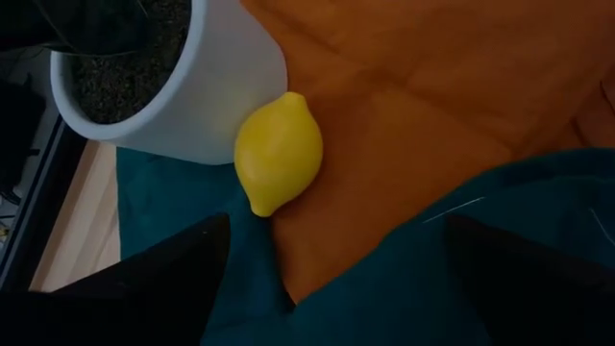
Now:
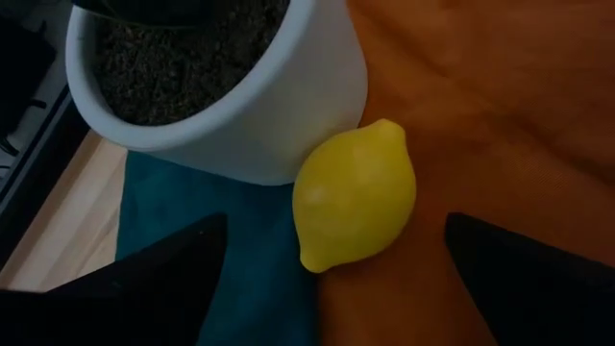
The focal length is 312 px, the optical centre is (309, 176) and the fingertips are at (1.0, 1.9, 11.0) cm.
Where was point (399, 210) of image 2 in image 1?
[310, 155]
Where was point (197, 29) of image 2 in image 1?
[137, 51]
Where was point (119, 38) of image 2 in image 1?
[88, 69]
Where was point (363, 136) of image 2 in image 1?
[274, 107]
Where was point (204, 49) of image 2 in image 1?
[144, 64]
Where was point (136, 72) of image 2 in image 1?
[103, 89]
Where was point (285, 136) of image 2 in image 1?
[217, 117]
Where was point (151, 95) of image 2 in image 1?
[115, 103]
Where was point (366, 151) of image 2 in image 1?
[278, 117]
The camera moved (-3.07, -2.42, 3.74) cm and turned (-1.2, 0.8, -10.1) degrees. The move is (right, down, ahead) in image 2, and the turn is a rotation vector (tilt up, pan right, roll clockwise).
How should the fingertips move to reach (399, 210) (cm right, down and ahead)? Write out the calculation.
Same point in image 1: (310, 155)
Lens distortion: small
Without the rotation = (310, 155) rotated by (1.2, -0.8, 10.1) degrees = (310, 149)
Parallax in x = 310 - 399 = -89 px
Pixels from centre = 310 - 309 = 1 px
Depth = (focal length * move right - pixels from centre * move ahead) / parallax = (312 * (-3.07) - 1 * 3.74) / (-89) = (-957.84 - 3.74) / (-89) = -961.58 / (-89) = 10.8 cm
Right of the camera = (x - centre x) * depth / focal length = (399 - 309) * 10.8 / 312 = 3.1 cm
Down from the camera = (y - centre y) * depth / focal length = (210 - 176) * 10.8 / 312 = 1.2 cm
From the fingertips = (right, down, depth) - fingertips = (3.1, 1.2, 10.8) - (1.0, 1.9, 11.0) = (2.1, -0.7, -0.2) cm
Is that point where the fingertips would close? maybe
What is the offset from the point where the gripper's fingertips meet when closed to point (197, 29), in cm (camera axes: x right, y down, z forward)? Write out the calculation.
Same point in image 1: (137, 51)
Lens distortion: small
Without the rotation = (137, 51) rotated by (1.2, -0.8, 10.1) degrees = (155, 13)
Parallax in x = 155 - 197 = -42 px
Pixels from centre = 155 - 309 = -154 px
Depth = (focal length * move right - pixels from centre * move ahead) / parallax = (312 * (-3.07) - (-154) * 3.74) / (-42) = (-957.84 - (-575.96)) / (-42) = -381.88 / (-42) = 9.1 cm
Right of the camera = (x - centre x) * depth / focal length = (197 - 309) * 9.1 / 312 = -3.3 cm
Down from the camera = (y - centre y) * depth / focal length = (29 - 176) * 9.1 / 312 = -4.3 cm
From the fingertips = (right, down, depth) - fingertips = (-3.3, -4.3, 9.1) - (1.0, 1.9, 11.0) = (-4.3, -6.2, -1.9) cm
Is that point where the fingertips would close? no
